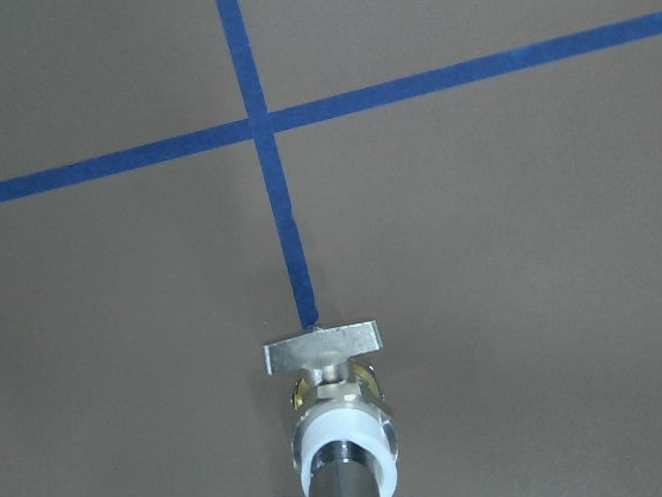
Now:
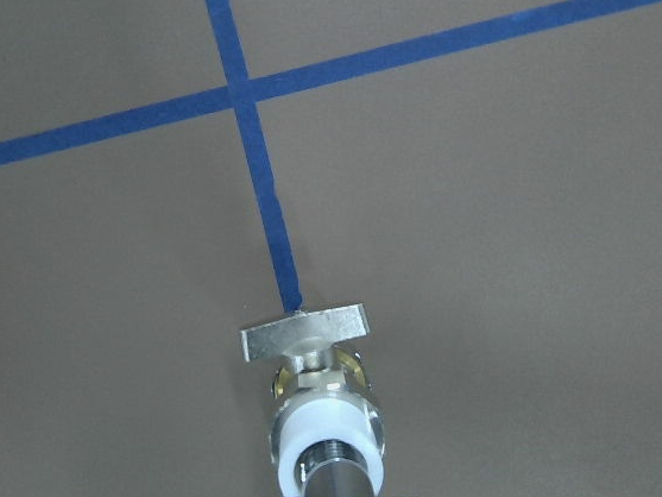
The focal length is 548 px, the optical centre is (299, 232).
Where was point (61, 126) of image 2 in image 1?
[94, 157]
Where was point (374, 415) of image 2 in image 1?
[388, 423]
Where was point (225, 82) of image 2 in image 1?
[245, 115]
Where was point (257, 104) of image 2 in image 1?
[275, 134]
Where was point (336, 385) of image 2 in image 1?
[353, 396]
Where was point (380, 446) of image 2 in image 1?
[394, 452]
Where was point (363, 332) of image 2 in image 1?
[376, 347]
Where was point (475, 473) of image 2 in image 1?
[484, 479]
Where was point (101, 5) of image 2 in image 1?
[132, 46]
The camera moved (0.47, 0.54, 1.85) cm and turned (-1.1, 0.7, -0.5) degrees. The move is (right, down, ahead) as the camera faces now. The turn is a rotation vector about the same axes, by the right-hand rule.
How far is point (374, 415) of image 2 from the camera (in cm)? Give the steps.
Match in image 1: (388, 423)
Lens distortion: small
Corrected for the turn = (388, 423) rotated by (1.1, -0.7, 0.5) degrees = (379, 412)
Shift in x = 379 - 374 = 5 px, too small to triangulate
Depth: about 19.4 cm
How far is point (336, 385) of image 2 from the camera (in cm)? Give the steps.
Match in image 1: (353, 396)
Lens distortion: small
Corrected for the turn = (353, 396) rotated by (1.1, -0.7, 0.5) degrees = (345, 385)
Shift in x = 345 - 336 = 9 px, too small to triangulate
Depth: about 19.8 cm
